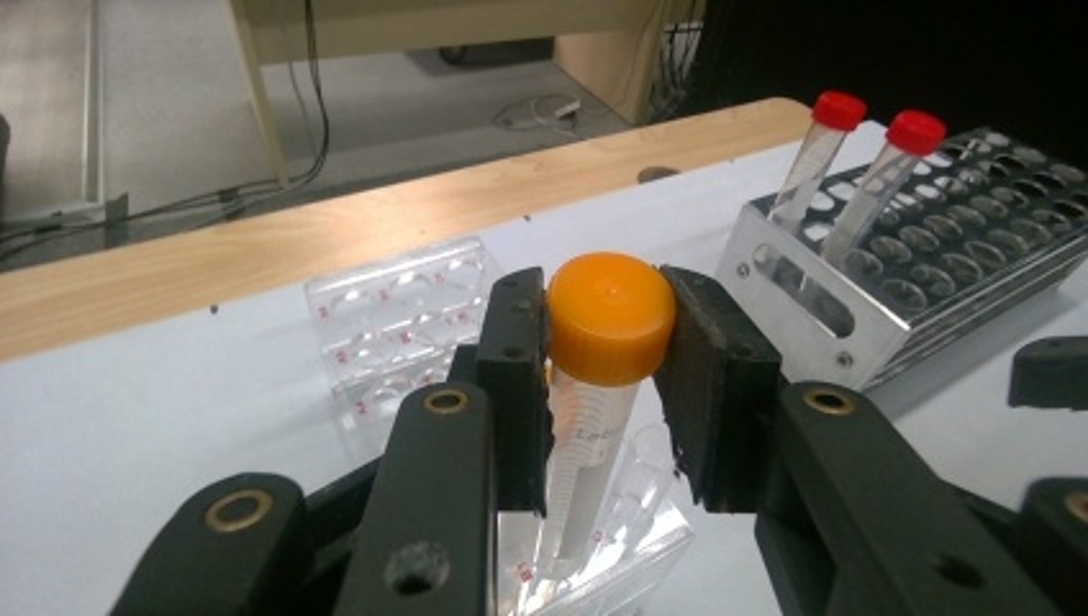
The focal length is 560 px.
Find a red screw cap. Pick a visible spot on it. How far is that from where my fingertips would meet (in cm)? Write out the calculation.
Where the fingertips would meet: pixel (594, 339), depth ≈ 11.2 cm
Red screw cap: pixel (917, 132), depth ≈ 23.9 cm
Forward = object depth - fingertip depth = 23.9 - 11.2 = 12.7 cm
Right of the fingertips ≈ 15.3 cm
Down from the fingertips ≈ -8.2 cm
Distance = sqrt(forward^2 + right^2 + down^2) = sqrt(12.7^2 + 15.3^2 + (-8.2)^2) = 21.5 cm
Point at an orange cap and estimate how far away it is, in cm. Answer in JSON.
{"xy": [609, 293], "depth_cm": 10.1}
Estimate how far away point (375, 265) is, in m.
0.23
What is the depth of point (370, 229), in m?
0.40
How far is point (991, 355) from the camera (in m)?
0.34
